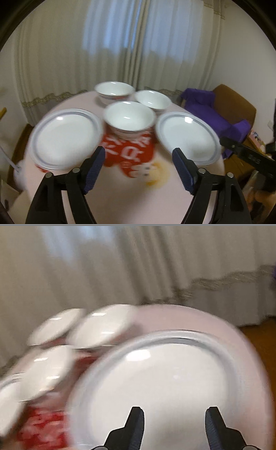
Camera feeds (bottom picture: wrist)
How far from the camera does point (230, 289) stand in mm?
1089

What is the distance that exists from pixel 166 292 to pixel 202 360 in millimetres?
867

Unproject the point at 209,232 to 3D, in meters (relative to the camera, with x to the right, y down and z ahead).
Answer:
(0.351, -0.574, 0.931)

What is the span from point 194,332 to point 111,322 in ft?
0.460

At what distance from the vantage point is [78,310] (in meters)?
0.401

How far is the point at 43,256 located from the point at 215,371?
1.093 m

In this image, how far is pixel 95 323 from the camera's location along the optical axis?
1.134ft

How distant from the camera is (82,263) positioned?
1004 millimetres

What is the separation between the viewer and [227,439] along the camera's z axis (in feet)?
0.253

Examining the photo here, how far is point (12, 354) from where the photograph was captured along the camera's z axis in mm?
1207

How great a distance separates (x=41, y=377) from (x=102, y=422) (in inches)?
6.35

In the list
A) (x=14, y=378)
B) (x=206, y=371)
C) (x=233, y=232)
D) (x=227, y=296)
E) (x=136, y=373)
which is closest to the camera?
(x=206, y=371)

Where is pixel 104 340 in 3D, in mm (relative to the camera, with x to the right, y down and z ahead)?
(-45, 3, 275)

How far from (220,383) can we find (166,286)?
89.5cm

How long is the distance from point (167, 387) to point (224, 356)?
2.77 inches

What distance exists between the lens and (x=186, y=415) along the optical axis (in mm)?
180

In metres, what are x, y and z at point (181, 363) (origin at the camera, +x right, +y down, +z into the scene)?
(0.050, 0.029, 0.228)

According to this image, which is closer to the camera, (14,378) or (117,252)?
(14,378)

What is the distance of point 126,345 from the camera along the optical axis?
0.259m

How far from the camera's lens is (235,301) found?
1.127 m

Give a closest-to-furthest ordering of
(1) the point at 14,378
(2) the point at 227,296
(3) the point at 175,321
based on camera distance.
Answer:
1. (3) the point at 175,321
2. (1) the point at 14,378
3. (2) the point at 227,296

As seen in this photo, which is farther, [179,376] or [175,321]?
[175,321]
